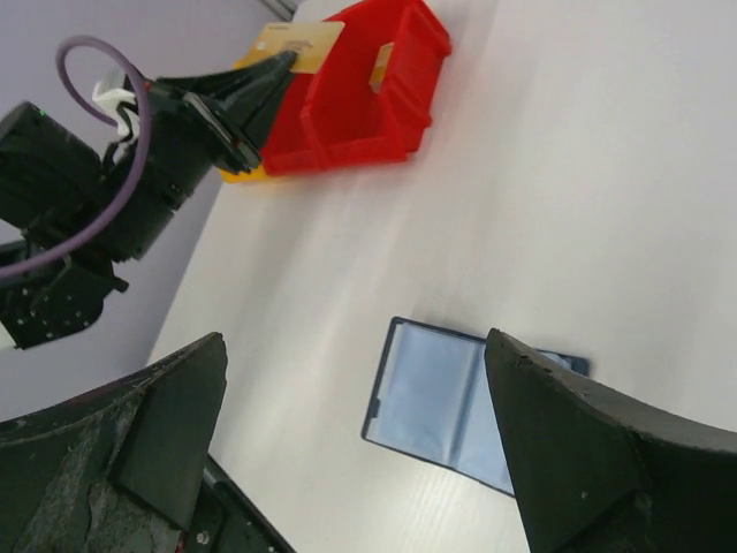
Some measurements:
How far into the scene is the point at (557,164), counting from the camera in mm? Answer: 366 mm
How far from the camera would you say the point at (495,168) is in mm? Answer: 407 mm
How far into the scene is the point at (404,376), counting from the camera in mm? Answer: 358 mm
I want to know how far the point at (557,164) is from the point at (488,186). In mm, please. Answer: 61 mm
